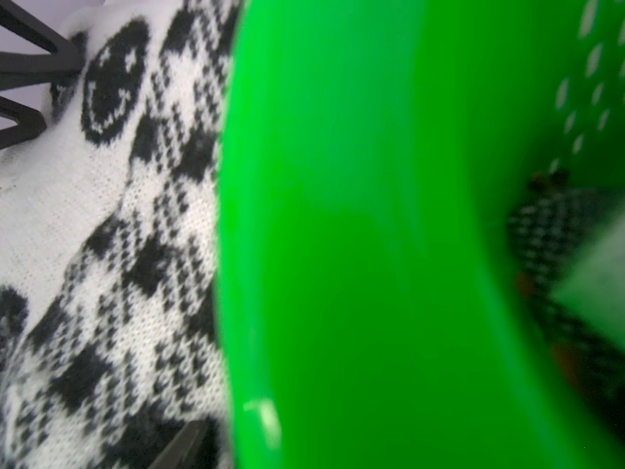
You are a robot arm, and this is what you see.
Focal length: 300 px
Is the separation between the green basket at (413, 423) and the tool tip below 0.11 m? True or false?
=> True
